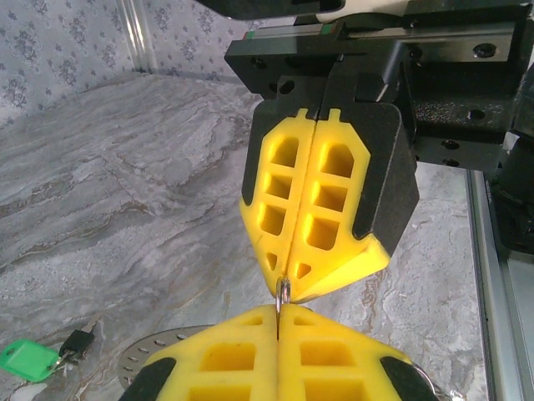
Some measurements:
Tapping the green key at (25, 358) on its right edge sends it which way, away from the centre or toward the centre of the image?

Away from the centre

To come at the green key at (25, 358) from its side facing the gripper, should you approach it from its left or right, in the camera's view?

Right

